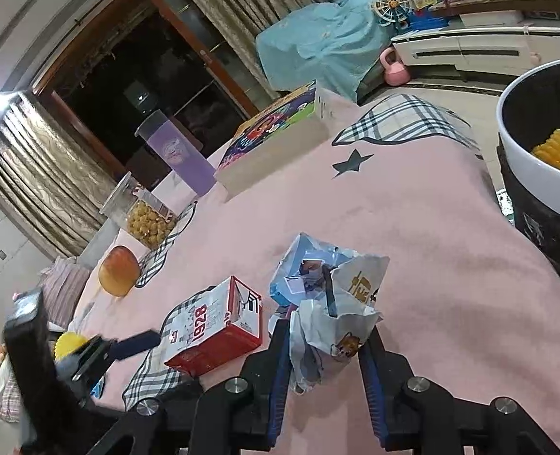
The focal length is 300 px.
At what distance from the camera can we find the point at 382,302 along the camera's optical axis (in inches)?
6.22

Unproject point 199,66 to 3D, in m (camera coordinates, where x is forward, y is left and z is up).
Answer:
(3.054, 0.992, 1.885)

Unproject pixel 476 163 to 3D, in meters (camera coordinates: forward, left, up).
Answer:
(0.192, -0.150, 0.054)

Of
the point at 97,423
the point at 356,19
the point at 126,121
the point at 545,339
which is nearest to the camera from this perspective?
the point at 545,339

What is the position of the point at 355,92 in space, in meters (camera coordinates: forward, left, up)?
(1.656, -0.436, 0.836)

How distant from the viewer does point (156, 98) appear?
3074mm

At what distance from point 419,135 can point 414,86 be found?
64.95 inches

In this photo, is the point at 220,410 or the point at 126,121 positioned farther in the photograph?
the point at 126,121

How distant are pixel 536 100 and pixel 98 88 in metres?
3.703

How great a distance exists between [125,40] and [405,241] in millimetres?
3655

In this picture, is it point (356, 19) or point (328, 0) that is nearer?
point (356, 19)

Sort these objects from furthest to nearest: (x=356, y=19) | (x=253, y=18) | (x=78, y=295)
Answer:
(x=253, y=18) > (x=78, y=295) > (x=356, y=19)

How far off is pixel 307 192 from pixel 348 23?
5.926 feet

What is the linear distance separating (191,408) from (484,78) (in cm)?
162.1

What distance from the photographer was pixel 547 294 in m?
0.094

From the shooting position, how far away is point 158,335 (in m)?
0.269

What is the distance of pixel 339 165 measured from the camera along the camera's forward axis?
0.991 feet

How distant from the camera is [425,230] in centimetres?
17.2

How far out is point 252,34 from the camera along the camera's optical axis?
2.193m

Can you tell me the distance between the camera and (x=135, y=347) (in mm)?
250

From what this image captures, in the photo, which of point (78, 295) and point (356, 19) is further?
point (78, 295)

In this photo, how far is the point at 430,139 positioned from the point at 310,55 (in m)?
1.795

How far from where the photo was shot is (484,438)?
0.049 metres
